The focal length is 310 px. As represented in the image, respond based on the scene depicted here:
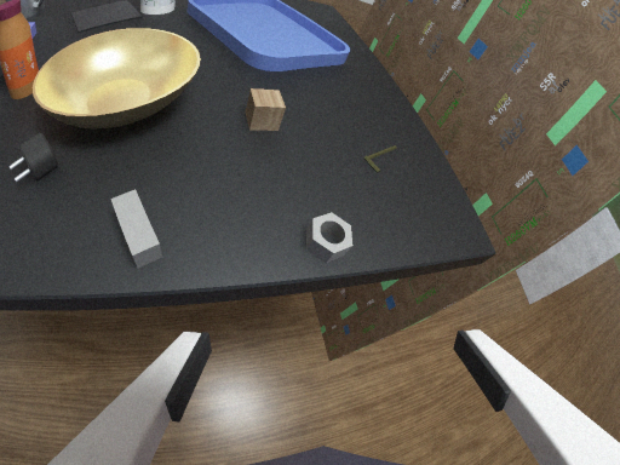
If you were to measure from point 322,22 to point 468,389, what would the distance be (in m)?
1.419

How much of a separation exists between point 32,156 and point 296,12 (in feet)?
1.636

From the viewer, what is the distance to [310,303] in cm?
111.7

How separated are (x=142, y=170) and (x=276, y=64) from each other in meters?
0.230

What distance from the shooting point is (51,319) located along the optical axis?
0.762 meters

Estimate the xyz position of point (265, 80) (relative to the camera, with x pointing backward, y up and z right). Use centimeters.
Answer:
(-34.9, 18.8, -5.5)

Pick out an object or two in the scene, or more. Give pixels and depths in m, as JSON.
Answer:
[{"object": "nut", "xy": [334, 230], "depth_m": 0.250}, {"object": "tray", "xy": [269, 34], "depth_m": 0.423}, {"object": "charger", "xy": [36, 158], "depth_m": 0.175}, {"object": "block", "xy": [137, 228], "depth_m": 0.184}, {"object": "hex key", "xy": [377, 154], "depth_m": 0.328}, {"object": "cube", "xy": [264, 109], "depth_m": 0.275}]

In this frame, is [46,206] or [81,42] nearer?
[46,206]

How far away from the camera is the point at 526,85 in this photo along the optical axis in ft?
1.115

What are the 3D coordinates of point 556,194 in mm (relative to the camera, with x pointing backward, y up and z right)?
(-322, 51, 331)

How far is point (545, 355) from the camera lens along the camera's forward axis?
4.438ft

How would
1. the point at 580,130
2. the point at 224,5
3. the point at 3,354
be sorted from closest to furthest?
the point at 580,130 < the point at 224,5 < the point at 3,354

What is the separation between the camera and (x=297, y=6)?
555 mm

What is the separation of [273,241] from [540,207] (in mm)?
370

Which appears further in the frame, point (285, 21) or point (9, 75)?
point (285, 21)

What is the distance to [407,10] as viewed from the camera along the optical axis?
0.543 meters

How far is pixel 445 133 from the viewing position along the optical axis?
0.510 metres

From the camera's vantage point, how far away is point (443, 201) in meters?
0.332
